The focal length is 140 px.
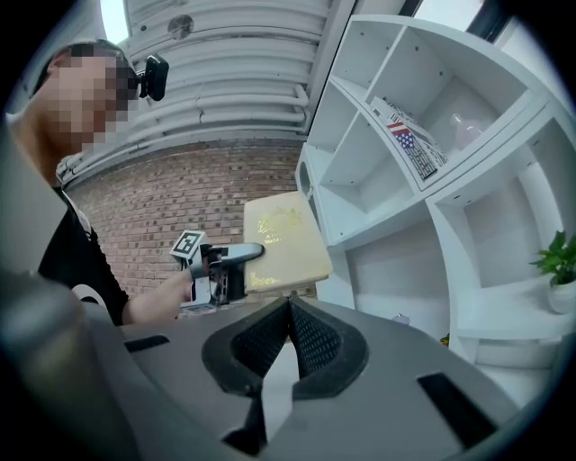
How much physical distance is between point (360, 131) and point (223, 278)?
586mm

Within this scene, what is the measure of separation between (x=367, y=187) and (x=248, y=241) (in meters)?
0.65

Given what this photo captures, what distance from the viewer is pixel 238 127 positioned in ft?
3.62

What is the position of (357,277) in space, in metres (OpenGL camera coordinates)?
(0.456, -0.327, -0.816)

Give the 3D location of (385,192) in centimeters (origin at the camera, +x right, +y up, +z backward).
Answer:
(43.4, 16.2, -52.5)

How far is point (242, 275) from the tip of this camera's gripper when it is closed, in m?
0.18

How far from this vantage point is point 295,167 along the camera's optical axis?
122.6cm

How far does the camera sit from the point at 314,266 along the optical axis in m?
0.24

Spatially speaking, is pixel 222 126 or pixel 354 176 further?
pixel 222 126

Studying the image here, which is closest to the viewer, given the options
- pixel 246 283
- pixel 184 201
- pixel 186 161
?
pixel 246 283

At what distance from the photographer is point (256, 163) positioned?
3.833ft

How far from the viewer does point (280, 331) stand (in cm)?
9.0

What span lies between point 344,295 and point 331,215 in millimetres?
526

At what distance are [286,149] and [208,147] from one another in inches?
32.08

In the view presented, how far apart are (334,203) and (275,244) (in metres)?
0.47

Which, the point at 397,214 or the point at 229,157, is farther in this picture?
the point at 229,157

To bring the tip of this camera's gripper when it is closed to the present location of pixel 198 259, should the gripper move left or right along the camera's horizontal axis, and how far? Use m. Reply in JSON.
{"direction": "left", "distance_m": 0.150}

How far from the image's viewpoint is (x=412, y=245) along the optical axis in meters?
0.45

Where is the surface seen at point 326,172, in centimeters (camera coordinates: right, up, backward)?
(17.0, 25.5, -58.1)

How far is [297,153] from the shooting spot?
4.270 feet

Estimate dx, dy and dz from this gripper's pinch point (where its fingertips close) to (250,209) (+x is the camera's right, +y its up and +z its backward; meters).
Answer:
(-0.085, 0.099, -0.212)

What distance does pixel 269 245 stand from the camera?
26.1cm

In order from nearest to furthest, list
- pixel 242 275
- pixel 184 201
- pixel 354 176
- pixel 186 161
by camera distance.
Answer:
1. pixel 242 275
2. pixel 354 176
3. pixel 184 201
4. pixel 186 161

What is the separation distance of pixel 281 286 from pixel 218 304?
0.12m

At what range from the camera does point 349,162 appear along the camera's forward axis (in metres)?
0.53

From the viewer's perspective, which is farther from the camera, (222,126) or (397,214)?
(222,126)

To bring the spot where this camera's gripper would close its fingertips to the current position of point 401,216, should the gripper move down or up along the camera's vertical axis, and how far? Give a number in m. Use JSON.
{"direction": "up", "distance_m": 0.083}
